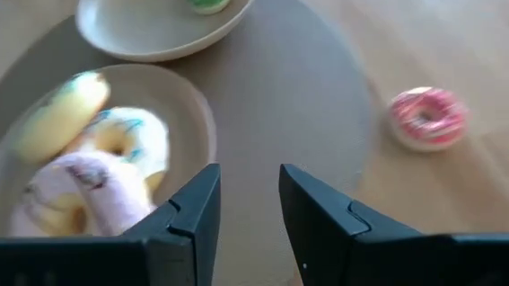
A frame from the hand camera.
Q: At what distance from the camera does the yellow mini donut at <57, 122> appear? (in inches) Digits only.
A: 7.7
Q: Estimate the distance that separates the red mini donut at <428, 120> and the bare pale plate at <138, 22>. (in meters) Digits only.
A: 0.290
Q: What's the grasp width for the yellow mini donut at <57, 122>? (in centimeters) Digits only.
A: 2.9
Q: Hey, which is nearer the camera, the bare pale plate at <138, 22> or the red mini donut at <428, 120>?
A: red mini donut
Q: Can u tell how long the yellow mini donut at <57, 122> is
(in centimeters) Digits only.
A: 8.1
